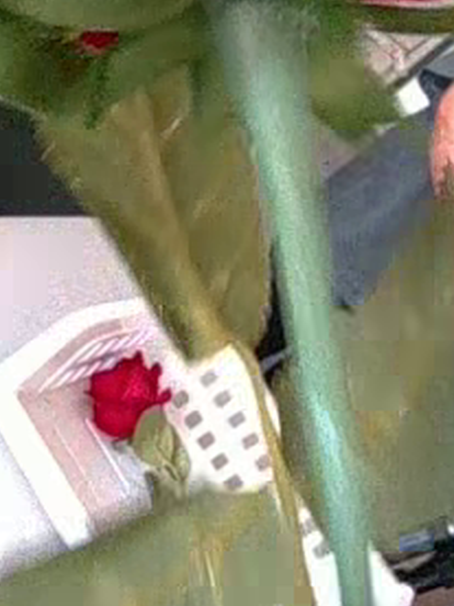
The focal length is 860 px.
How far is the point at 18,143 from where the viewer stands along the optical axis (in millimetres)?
2687

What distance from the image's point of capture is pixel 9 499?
0.682 meters

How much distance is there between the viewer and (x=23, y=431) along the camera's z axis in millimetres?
685

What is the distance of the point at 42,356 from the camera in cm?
68.9

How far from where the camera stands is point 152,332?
853 mm

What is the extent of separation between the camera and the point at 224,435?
902mm

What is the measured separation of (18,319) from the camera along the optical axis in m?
0.830

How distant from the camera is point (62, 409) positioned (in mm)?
782

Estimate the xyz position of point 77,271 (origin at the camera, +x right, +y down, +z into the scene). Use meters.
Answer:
(-0.168, -0.037, 0.970)

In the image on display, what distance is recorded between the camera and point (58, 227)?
0.990 metres
